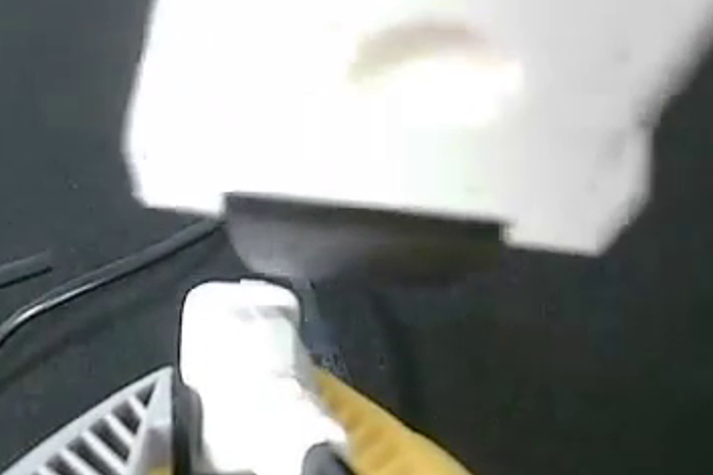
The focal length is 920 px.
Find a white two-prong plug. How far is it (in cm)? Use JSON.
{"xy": [233, 348], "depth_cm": 12.2}
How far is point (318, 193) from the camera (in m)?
0.088
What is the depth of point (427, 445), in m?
0.110
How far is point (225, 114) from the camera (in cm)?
8.3
